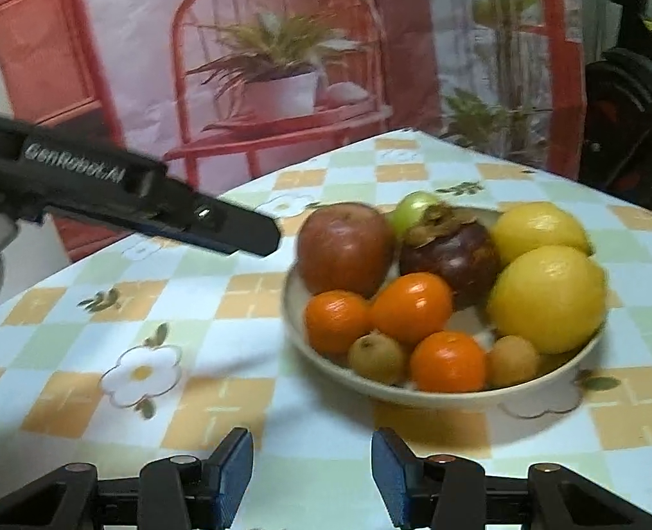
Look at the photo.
Between the spot at 625,403 and the spot at 161,103, the one that lies farther from the camera is the spot at 161,103.
The range from the camera to the spot at 459,55 is 35.5 inches.
The spot at 220,296 and the spot at 277,93 sit about 25.1 inches from each other.
Measured from the camera, the spot at 277,93 is 34.2 inches away.
